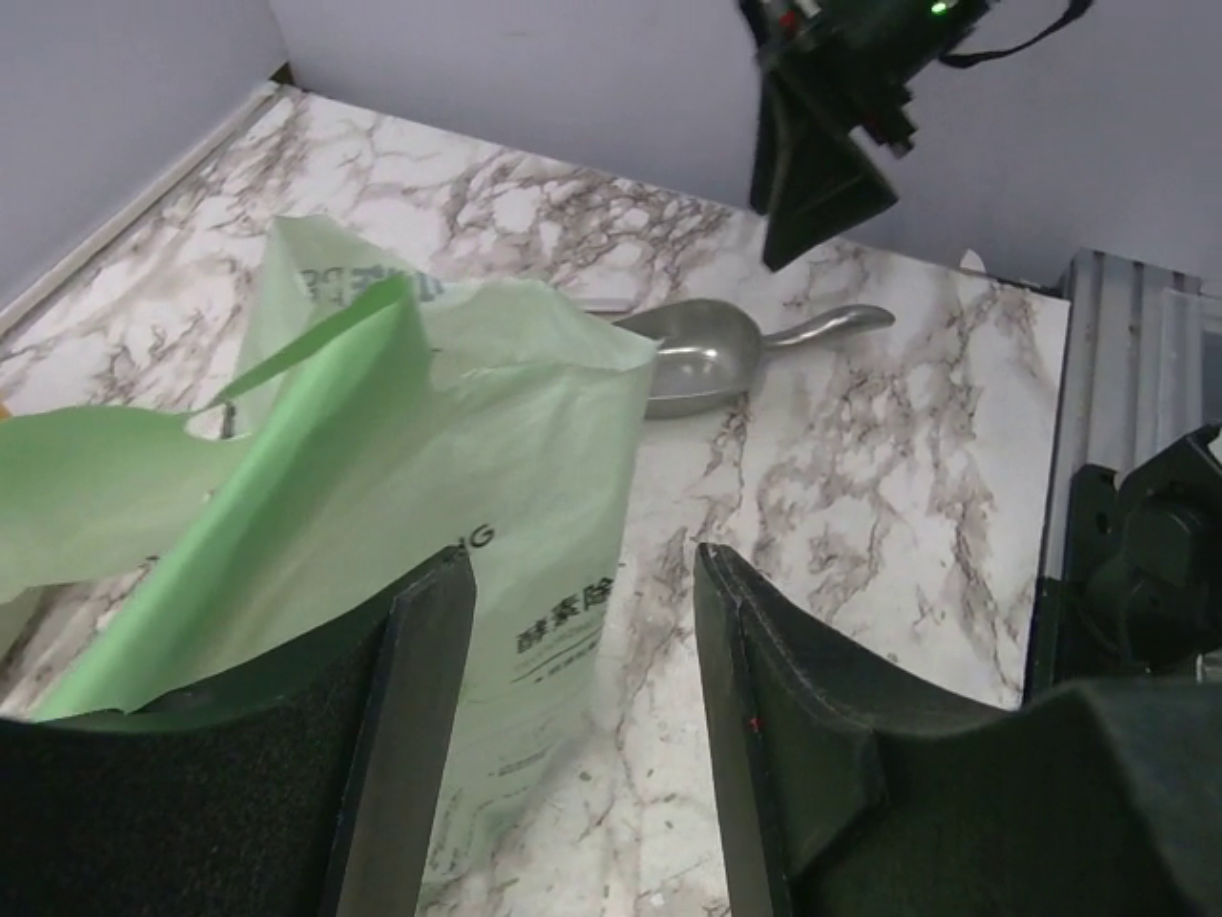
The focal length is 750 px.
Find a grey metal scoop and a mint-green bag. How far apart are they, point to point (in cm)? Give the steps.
Grey metal scoop: at (711, 354), depth ≈ 52.6 cm
Mint-green bag: at (417, 419), depth ≈ 17.5 cm
Offset in the image plane ≈ 13.2 cm
Depth offset = 52.6 - 17.5 = 35.1 cm
Distance = √(offset in the image plane² + depth offset²) = √(13.2² + 35.1²) = 37.5 cm
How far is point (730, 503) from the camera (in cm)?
47.1
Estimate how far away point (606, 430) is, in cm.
22.1
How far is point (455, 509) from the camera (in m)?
0.20
